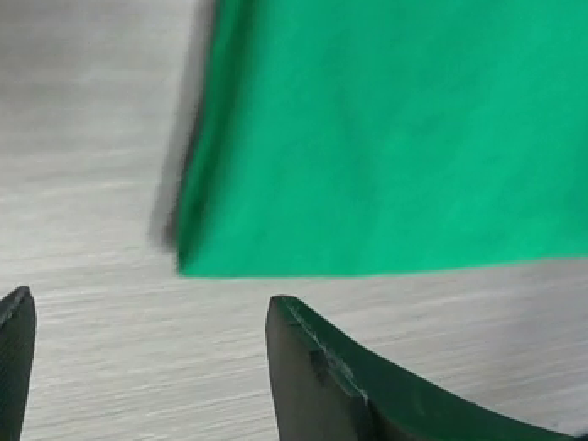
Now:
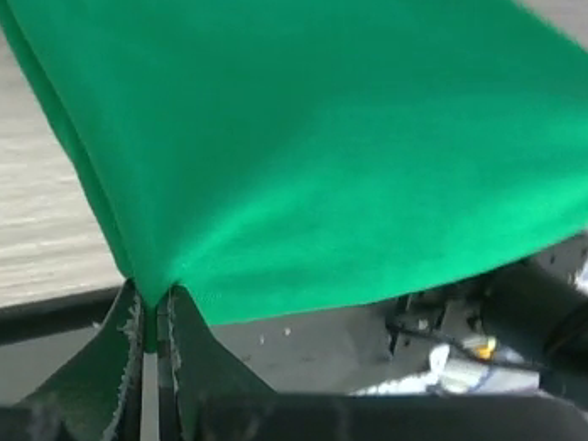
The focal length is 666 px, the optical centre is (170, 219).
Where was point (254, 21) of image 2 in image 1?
hidden
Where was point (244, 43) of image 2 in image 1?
out of view
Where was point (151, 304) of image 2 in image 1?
on the gripper
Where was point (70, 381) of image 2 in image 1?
on the gripper
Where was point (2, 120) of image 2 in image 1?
out of view
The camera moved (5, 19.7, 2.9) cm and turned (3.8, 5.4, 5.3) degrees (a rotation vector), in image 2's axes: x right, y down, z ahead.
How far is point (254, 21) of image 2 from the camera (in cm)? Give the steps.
In image 1: hidden, so can't triangulate
Depth by eye: about 28.9 cm
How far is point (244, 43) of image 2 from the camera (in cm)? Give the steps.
In image 1: out of view, so can't triangulate
Depth by eye: about 28.5 cm
